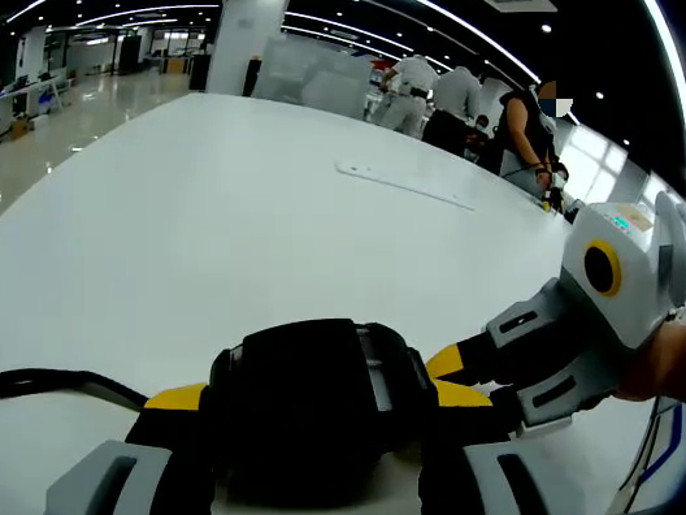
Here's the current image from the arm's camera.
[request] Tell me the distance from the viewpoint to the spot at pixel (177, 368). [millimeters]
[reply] 128 mm
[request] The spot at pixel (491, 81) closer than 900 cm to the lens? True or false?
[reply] true
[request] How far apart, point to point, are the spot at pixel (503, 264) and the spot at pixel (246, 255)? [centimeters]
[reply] 37 cm
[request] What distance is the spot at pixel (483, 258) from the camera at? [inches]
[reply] 14 in
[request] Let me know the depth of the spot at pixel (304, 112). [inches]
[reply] 32 in
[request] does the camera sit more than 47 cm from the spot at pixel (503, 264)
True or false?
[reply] false
